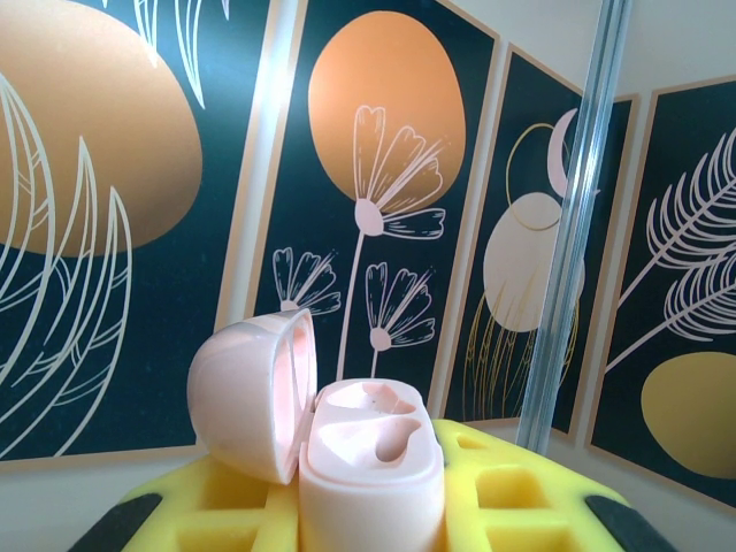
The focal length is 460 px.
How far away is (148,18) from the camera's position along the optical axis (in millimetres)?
432

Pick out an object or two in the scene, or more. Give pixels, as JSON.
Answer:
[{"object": "pink charging case", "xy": [370, 461]}]

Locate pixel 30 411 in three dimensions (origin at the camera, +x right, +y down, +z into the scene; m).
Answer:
(-0.314, 0.124, 0.421)

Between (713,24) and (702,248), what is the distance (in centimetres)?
36.0

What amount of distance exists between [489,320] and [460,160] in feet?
0.893

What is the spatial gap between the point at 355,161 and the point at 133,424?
0.397 meters

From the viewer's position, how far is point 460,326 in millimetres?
736

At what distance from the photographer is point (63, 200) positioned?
16.35 inches

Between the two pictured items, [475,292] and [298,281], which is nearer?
[298,281]

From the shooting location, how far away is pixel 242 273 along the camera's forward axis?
0.519 meters

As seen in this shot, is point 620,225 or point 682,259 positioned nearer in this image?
point 682,259

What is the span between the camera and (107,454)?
46.3 cm

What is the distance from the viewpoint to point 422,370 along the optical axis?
0.700 metres

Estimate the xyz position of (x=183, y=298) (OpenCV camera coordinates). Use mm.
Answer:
(-195, 21, 486)

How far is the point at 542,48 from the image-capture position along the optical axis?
759 millimetres

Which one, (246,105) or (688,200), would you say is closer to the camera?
(246,105)

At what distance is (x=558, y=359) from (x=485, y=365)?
6.32 inches

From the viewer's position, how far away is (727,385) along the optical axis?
2.106ft
